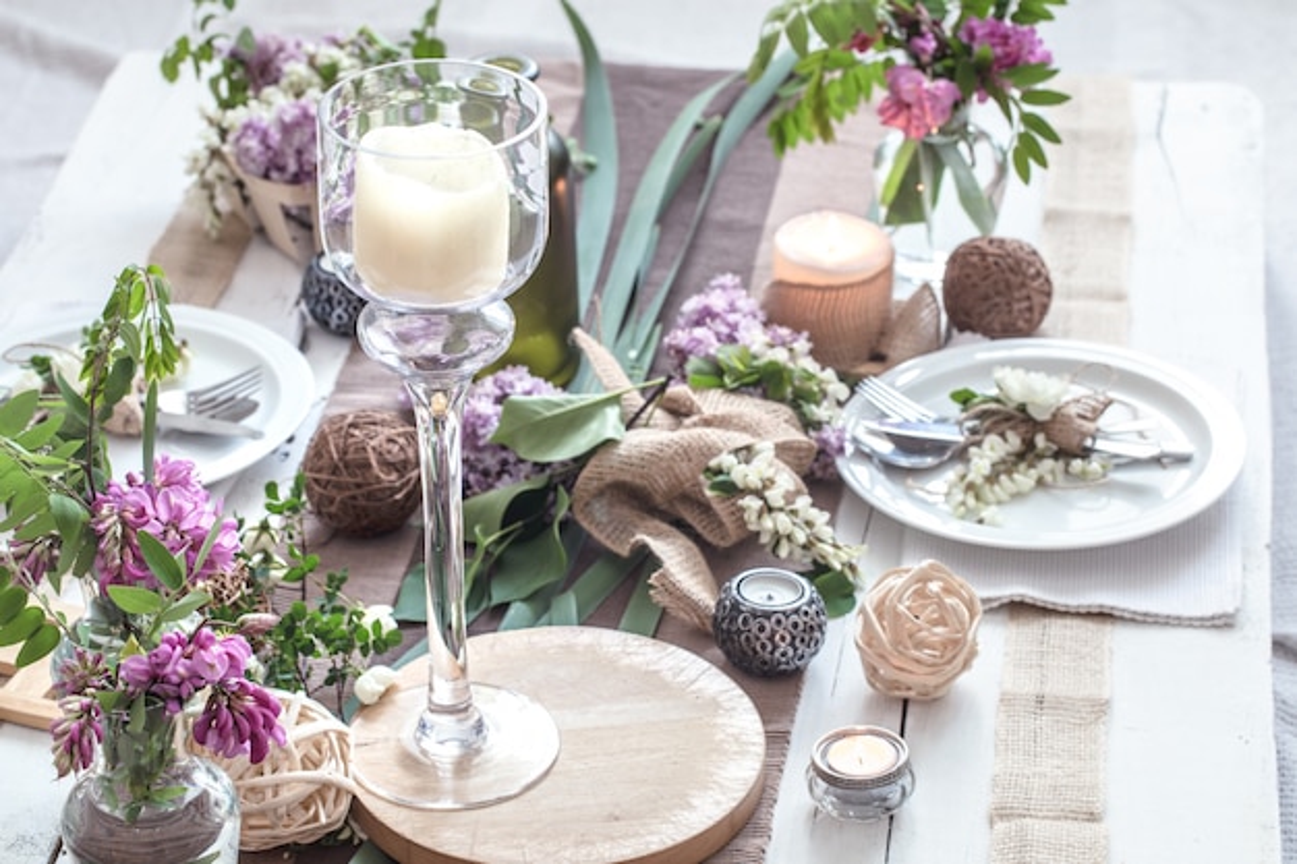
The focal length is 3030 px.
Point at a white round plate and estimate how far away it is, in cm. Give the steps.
Location: (1065, 506)
Edge pixels: (838, 461), (1244, 444)
Span in the image = √((1244 − 838)² + (461 − 444)²) = 406 px
Actual span ≈ 25.9 cm
Distance from the camera = focal length × actual span ÷ span in the image = 3030 × 25.9 ÷ 406 = 193.3 cm
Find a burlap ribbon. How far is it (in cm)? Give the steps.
Location: (674, 481)
Edge pixels: (655, 601), (693, 390)
Span in the image = √((693 − 655)² + (601 − 390)²) = 214 px
Actual span ≈ 13.3 cm
Distance from the camera = focal length × actual span ÷ span in the image = 3030 × 13.3 ÷ 214 = 188.3 cm
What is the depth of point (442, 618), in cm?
165.9
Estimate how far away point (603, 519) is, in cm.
188.3
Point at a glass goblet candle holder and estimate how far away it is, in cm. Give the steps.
Location: (438, 328)
Edge pixels: (425, 61), (456, 807)
Span in the image = √((456 − 425)² + (807 − 61)²) = 747 px
Actual span ≈ 38.5 cm
Distance from the camera = focal length × actual span ÷ span in the image = 3030 × 38.5 ÷ 747 = 156.2 cm
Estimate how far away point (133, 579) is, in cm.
151.1
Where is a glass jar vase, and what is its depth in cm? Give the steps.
Location: (937, 193)
Edge pixels: (898, 286), (972, 121)
Span in the image = √((972 − 898)² + (286 − 121)²) = 181 px
Actual span ≈ 12.8 cm
Distance from the camera = focal length × actual span ÷ span in the image = 3030 × 12.8 ÷ 181 = 214.3 cm
